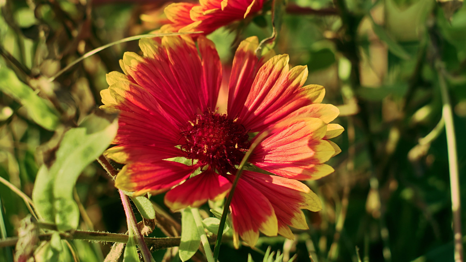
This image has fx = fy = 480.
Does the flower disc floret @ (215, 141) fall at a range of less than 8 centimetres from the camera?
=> No
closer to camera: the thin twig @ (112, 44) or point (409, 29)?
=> thin twig @ (112, 44)
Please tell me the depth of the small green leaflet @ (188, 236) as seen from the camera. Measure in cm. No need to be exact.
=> 13
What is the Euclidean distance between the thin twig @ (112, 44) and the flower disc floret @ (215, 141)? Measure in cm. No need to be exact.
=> 4
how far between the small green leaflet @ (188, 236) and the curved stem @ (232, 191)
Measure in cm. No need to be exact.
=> 2
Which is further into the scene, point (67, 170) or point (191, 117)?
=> point (191, 117)
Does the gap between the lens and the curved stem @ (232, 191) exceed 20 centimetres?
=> No
